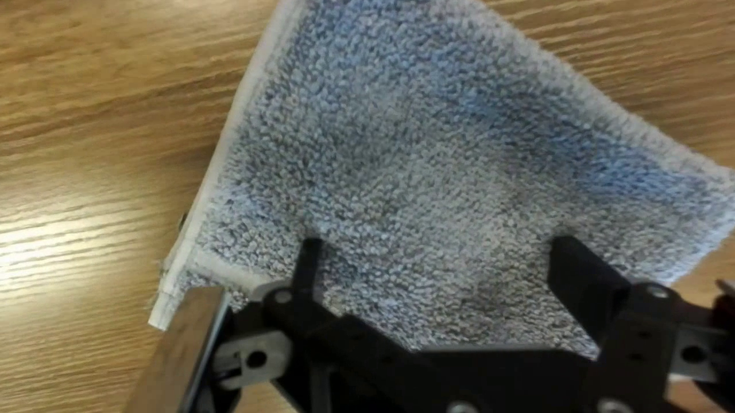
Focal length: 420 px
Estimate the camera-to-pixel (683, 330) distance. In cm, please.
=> 11.1
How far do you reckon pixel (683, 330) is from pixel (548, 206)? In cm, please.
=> 5.7
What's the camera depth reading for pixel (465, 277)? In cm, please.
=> 16.6
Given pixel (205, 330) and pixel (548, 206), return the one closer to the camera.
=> pixel (205, 330)
